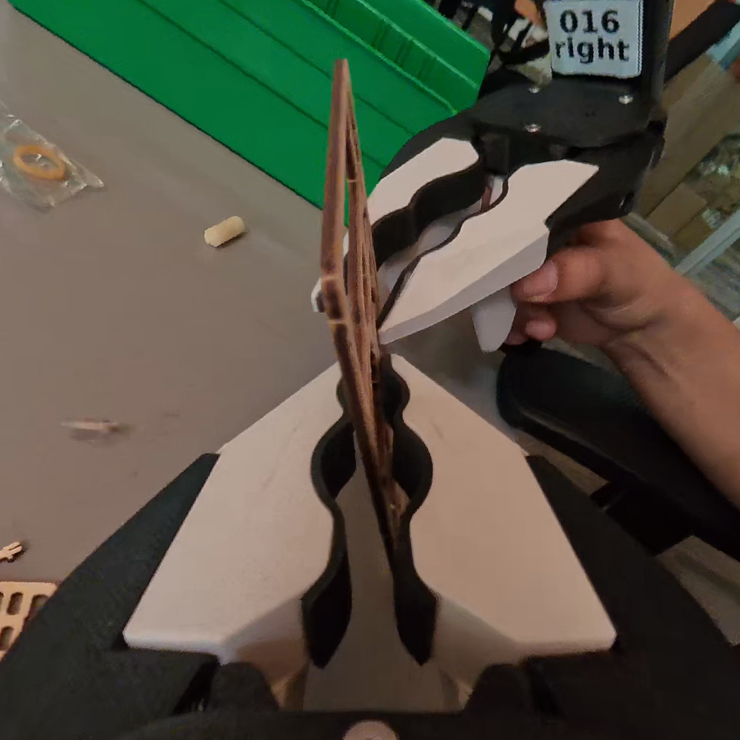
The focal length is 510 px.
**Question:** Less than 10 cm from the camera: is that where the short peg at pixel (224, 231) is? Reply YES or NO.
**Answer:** NO

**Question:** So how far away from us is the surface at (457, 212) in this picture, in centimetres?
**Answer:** 21.5

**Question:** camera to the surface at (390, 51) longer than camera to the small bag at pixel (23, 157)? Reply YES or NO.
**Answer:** YES

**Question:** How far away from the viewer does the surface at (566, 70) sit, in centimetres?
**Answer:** 23.3

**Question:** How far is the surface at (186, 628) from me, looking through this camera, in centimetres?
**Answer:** 6.4

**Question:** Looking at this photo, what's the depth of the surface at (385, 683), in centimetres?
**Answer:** 17.4

